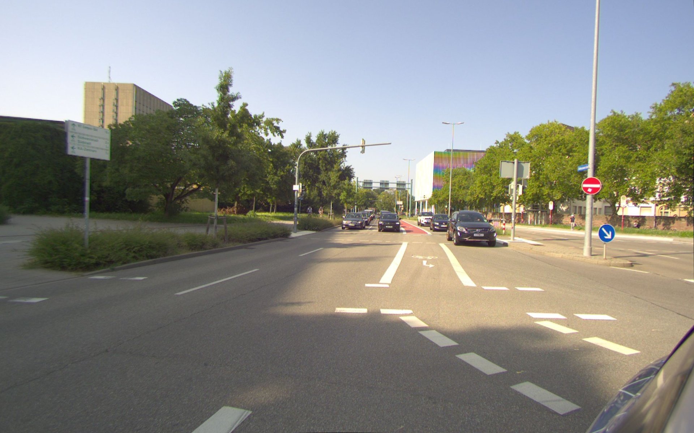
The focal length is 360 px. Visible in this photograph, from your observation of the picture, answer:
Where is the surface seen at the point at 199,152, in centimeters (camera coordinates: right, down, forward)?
(-519, -208, 1304)

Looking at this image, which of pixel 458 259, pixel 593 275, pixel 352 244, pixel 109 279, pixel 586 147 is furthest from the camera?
pixel 586 147

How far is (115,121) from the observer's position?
66.4 feet

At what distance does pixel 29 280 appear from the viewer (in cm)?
711

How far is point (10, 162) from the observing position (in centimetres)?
2300

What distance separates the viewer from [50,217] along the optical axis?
21.9m

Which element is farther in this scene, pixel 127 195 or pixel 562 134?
pixel 562 134

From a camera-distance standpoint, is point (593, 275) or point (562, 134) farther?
point (562, 134)

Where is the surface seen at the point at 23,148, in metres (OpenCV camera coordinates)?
(-20.47, -3.95, 23.00)

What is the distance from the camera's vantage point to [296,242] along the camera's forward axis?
16.7 m

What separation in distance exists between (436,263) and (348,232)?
554 inches

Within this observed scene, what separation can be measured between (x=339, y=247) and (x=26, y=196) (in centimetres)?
2205

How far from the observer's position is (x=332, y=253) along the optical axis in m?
12.8

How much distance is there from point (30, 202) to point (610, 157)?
6063cm

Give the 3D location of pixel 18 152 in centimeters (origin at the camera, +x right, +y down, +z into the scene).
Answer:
(-2059, -367, 2285)

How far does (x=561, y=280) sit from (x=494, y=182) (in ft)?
224

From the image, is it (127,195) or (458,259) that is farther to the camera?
(127,195)

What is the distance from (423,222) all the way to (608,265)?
96.9 feet

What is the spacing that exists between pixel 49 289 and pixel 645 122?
62395 millimetres

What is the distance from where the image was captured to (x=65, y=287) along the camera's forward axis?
672 centimetres

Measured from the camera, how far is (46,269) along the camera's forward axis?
26.6ft

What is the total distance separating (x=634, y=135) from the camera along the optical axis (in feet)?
160

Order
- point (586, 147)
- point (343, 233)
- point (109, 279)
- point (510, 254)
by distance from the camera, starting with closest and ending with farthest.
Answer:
point (109, 279) → point (510, 254) → point (343, 233) → point (586, 147)
